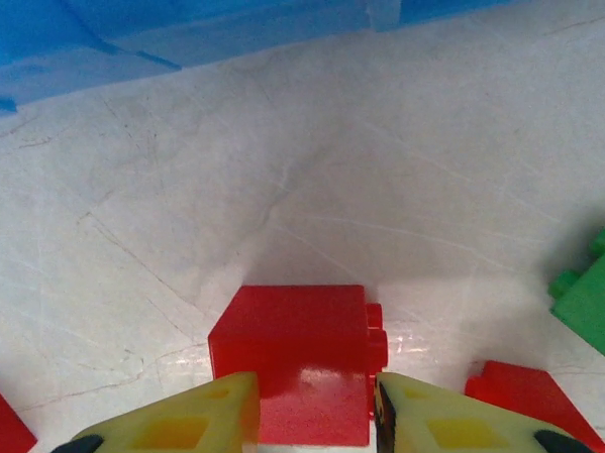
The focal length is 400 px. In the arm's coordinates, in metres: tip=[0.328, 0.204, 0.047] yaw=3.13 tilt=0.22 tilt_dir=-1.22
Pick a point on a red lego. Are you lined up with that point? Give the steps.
Red lego: pixel (312, 340)
Spot straight below the gripper: (315, 391)
Error right in the image: about 0.000 m
Error up in the image: about 0.013 m
Image right, in the arm's axes = (cos(yaw), sin(yaw)) = (cos(3.13), sin(3.13)) = (-1.000, 0.012)
Image up, in the arm's axes = (-sin(yaw), cos(yaw)) = (-0.012, -1.000)
Move = error right * image right + error up * image up = 0.000 * (-1.000, 0.012) + 0.013 * (-0.012, -1.000) = (0.000, -0.013) m
Goal = tip + move = (0.328, 0.204) + (0.000, -0.013) = (0.328, 0.191) m
Distance to move = sqrt(0.000^2 + (-0.013)^2) = 0.013 m
Lined up (within 0.02 m)? 0.013 < 0.02, so yes
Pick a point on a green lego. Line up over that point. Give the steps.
Green lego: pixel (595, 302)
Spot straight below the gripper: (315, 391)
Error right in the image: about 0.070 m
Error up in the image: about 0.017 m
Image right, in the arm's axes = (cos(yaw), sin(yaw)) = (cos(3.13), sin(3.13)) = (-1.000, 0.012)
Image up, in the arm's axes = (-sin(yaw), cos(yaw)) = (-0.012, -1.000)
Move = error right * image right + error up * image up = 0.070 * (-1.000, 0.012) + 0.017 * (-0.012, -1.000) = (-0.070, -0.016) m
Goal = tip + move = (0.328, 0.204) + (-0.070, -0.016) = (0.258, 0.188) m
Distance to move = sqrt((-0.070)^2 + (-0.016)^2) = 0.072 m
Lined up to begin with (within 0.02 m)? 0.072 >= 0.02, so no
